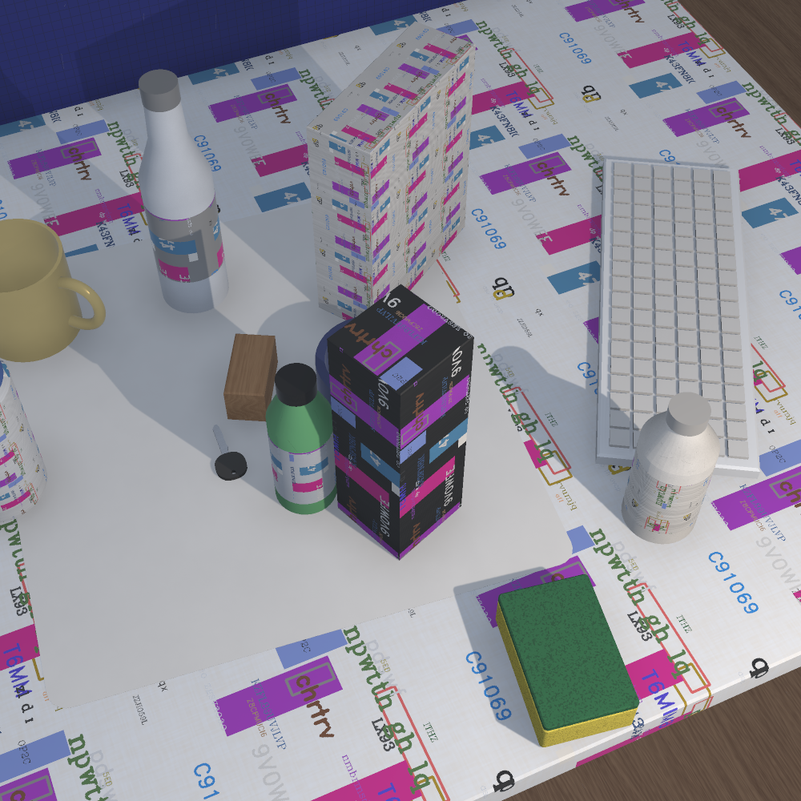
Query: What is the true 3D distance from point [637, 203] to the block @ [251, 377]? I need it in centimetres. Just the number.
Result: 41.6
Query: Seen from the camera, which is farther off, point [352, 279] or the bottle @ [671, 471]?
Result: point [352, 279]
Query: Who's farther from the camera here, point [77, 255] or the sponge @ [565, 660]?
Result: point [77, 255]
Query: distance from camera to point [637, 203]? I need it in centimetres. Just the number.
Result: 119.9
